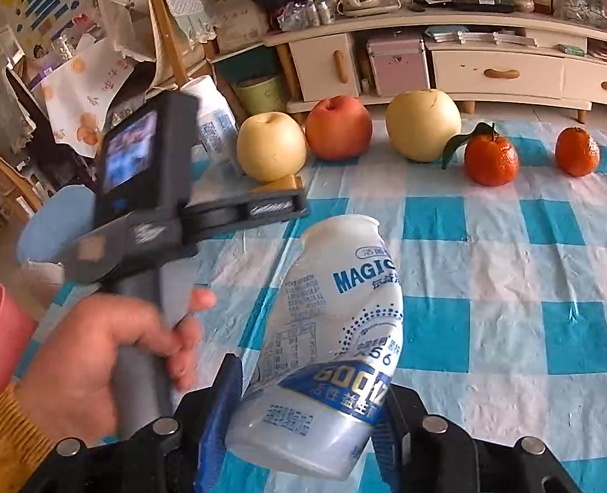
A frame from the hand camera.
The checked tablecloth at 554,330 and the crumpled white drink bottle at 333,335 sit about 181 mm from each other.
The camera is separated from the crumpled white drink bottle at 333,335 by 101 mm.
As the crow flies, the low cabinet at 499,65 to the point at 347,196 is 1156 mm.
In this photo, of the low cabinet at 499,65 and the checked tablecloth at 554,330, the more distant one is the low cabinet.
The range from the camera to the point at 283,34 is 1153 mm.
The depth of the point at 421,463 is 63 mm.
